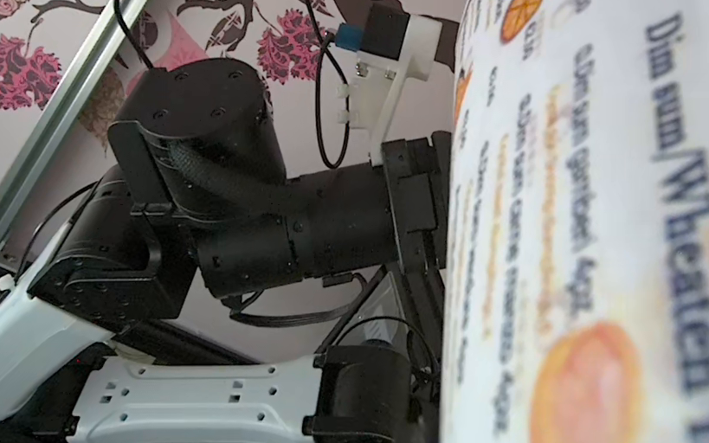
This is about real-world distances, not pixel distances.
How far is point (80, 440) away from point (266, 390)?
They're about 14.1 cm apart.

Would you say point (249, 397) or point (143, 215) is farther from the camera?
Point (249, 397) sits farther back.

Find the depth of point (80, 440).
It's 50.9 cm away.

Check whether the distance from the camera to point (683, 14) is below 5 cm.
no

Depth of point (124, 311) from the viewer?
Approximately 35.9 cm.

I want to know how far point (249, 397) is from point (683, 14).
Approximately 47.5 cm.

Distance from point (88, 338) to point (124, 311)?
About 5.3 cm.

